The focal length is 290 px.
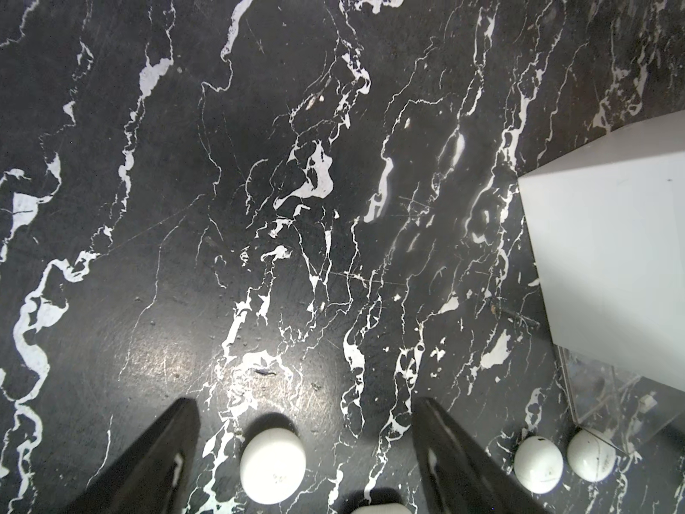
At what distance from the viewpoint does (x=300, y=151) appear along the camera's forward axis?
21.2 cm

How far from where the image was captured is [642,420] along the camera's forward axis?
0.399 meters

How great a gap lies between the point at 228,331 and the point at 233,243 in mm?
61

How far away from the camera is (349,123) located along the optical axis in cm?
22.4

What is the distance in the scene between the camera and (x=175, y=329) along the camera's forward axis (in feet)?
0.625

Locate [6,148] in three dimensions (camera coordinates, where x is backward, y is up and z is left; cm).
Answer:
(-14.6, 6.1, 20.0)

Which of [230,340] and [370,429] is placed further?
[370,429]

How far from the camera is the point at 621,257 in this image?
0.804 feet

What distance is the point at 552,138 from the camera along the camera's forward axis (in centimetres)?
30.3

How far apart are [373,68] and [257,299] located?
191mm

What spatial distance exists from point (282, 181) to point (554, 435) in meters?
0.384

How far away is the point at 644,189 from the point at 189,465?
0.982ft

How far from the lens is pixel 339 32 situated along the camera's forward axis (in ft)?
0.706

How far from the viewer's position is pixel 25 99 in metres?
0.147

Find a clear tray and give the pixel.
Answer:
(600,401)

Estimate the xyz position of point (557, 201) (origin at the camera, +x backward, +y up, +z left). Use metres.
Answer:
(-0.269, 0.045, -0.182)

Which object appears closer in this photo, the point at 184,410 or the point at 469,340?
the point at 184,410

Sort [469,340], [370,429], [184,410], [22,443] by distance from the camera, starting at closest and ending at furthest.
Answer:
[184,410] → [22,443] → [370,429] → [469,340]
